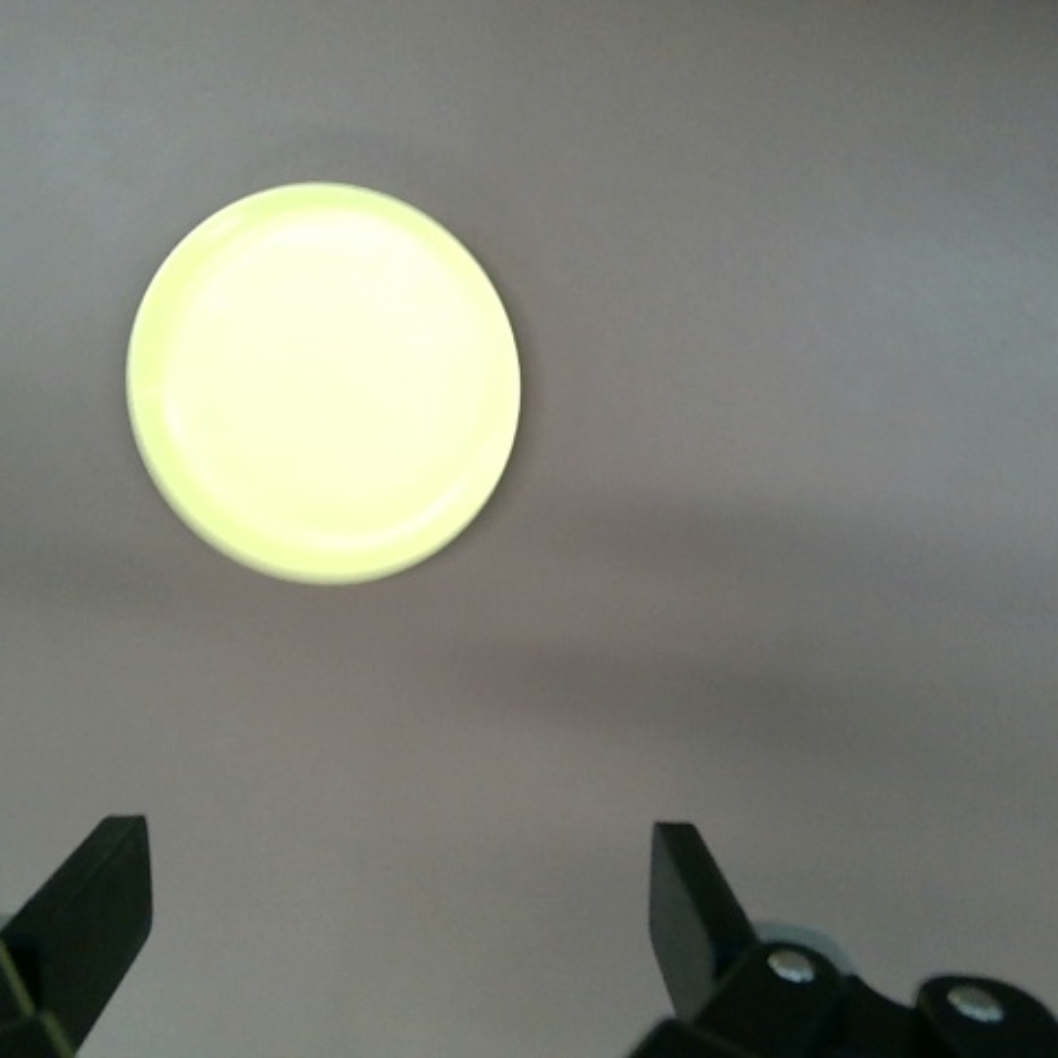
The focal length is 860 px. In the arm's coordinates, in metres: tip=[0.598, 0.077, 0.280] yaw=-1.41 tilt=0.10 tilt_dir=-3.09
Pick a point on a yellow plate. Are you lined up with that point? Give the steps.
Yellow plate: at (325, 364)
Going straight down, the gripper lands at: (444, 538)
Offset right in the image ~ -0.056 m
Offset up in the image ~ 0.086 m
Image right, in the arm's axes = (cos(yaw), sin(yaw)) = (cos(-1.41), sin(-1.41)) = (0.160, -0.987)
Image up, in the arm's axes = (-sin(yaw), cos(yaw)) = (0.987, 0.160)
Move = offset right * image right + offset up * image up = -0.056 * (0.160, -0.987) + 0.086 * (0.987, 0.160) = (0.076, 0.069) m
New position = tip + move = (0.598, 0.077) + (0.076, 0.069) = (0.674, 0.146) m
Length of the move = sqrt(0.076**2 + 0.069**2) = 0.103 m
Lined up (within 0.02 m)? 0.103 >= 0.02, so no
